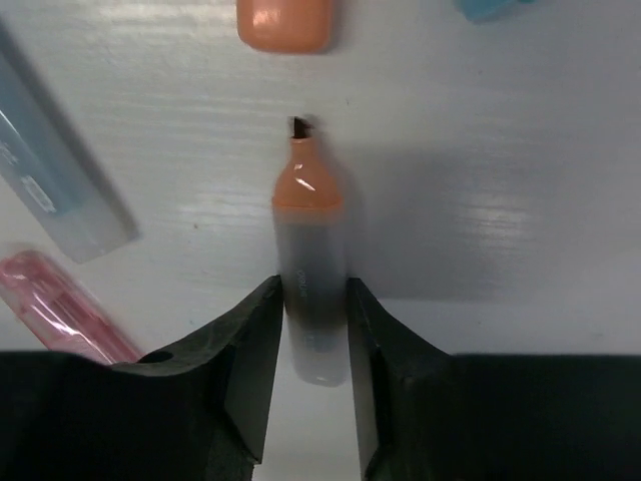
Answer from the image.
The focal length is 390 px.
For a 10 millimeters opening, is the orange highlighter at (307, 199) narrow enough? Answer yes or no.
No.
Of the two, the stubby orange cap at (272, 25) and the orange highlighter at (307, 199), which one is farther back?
orange highlighter
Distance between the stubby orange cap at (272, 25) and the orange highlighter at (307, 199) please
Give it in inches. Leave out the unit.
2.0
